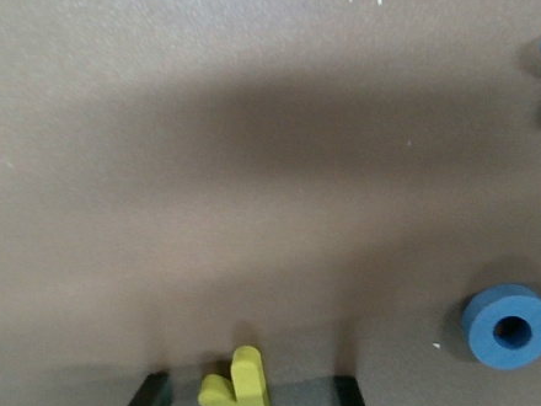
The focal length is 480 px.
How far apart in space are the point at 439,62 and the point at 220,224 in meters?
0.074

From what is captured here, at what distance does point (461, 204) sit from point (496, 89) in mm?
32

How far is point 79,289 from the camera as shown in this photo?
14.7 centimetres

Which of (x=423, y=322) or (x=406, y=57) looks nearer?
(x=406, y=57)

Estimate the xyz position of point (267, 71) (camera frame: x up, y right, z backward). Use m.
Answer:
(0.034, -0.001, -0.125)

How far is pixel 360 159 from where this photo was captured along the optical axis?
13.1cm

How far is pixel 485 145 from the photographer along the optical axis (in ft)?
0.422

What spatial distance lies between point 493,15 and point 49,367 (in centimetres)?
16.7

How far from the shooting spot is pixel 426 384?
5.98 inches

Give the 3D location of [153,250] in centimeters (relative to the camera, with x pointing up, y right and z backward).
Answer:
(-1.4, -3.5, -14.2)

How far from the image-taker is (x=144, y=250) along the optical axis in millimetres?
142

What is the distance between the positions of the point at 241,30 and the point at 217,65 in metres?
0.011

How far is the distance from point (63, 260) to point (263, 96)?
78mm

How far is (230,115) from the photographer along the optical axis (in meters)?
0.129

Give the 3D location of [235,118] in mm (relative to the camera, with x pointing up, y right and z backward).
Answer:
(23, -9, -129)

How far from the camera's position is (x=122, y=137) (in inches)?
5.19

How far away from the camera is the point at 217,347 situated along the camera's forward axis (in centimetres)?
15.1

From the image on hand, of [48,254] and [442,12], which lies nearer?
[442,12]

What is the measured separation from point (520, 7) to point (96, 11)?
0.350 ft

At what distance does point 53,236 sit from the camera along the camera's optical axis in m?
0.142
